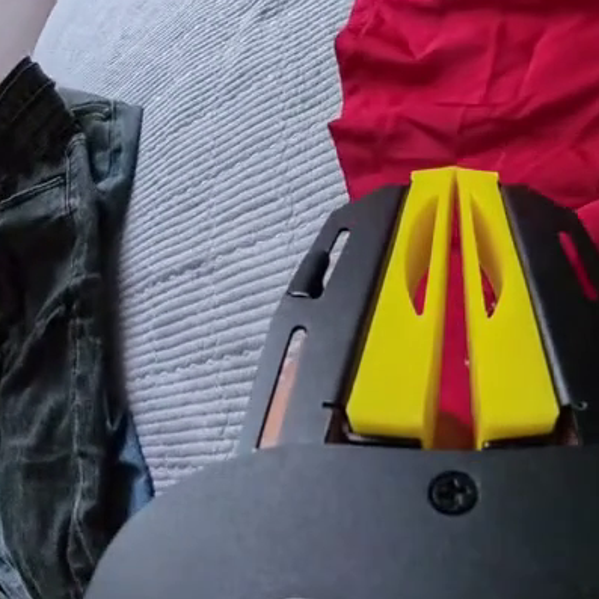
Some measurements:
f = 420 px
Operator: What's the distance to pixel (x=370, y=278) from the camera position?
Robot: 0.089 m
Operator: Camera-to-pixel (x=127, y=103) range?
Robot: 0.441 m
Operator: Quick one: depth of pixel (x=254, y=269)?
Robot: 0.287 m
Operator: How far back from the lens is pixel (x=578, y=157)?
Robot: 0.154 m
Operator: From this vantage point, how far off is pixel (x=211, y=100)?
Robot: 0.358 m
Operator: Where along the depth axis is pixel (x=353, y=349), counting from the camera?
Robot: 0.080 m
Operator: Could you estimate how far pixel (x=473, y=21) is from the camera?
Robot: 0.205 m
